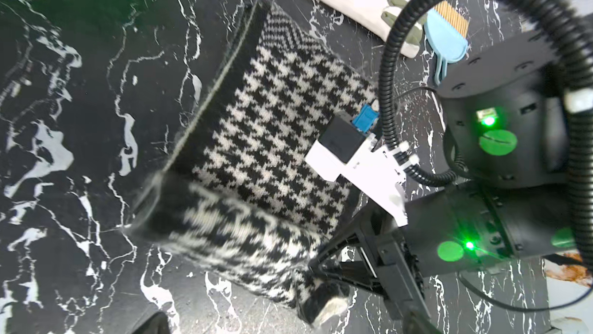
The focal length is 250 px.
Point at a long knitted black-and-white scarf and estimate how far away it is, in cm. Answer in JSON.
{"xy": [238, 207], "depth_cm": 21.3}
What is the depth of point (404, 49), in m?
0.382
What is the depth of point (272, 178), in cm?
27.2
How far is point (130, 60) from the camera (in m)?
0.224
